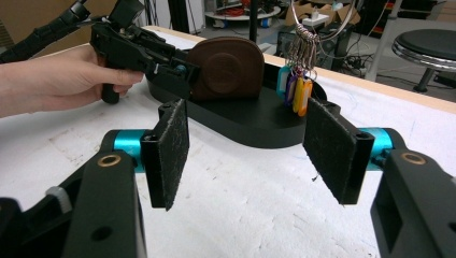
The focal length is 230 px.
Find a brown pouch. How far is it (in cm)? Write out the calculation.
Pixel: (228, 57)
Opposite edges: (224, 36), (227, 98)
Apparent size = sqrt((227 - 224)^2 + (98 - 36)^2) = 62 px
Actual size ≈ 8.5 cm
Depth = focal length * actual size / apparent size = 230 * 8.5 / 62 = 31.5 cm
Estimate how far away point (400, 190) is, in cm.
6.2
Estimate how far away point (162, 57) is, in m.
0.323
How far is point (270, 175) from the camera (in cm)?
24.0
